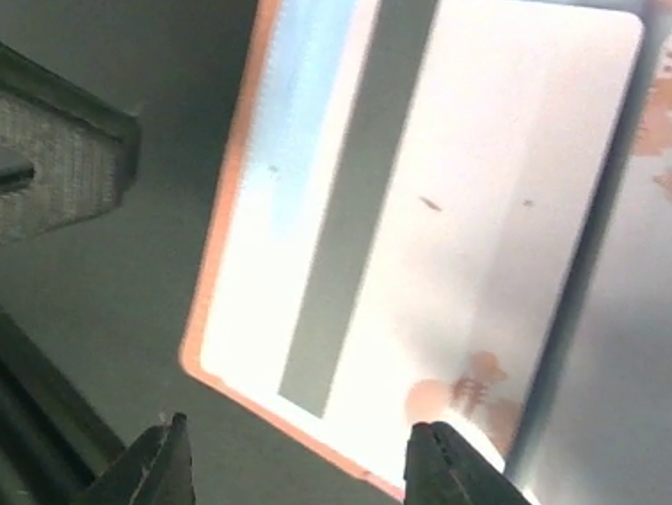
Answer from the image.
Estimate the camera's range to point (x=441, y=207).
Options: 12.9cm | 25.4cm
12.9cm
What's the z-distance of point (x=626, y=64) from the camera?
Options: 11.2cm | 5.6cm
11.2cm
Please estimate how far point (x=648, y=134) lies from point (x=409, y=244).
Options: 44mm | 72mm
44mm
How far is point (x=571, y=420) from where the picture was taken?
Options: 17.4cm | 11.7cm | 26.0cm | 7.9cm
11.7cm
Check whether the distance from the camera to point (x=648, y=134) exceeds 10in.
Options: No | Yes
No
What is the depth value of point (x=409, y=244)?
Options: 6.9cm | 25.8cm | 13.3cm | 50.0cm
13.3cm
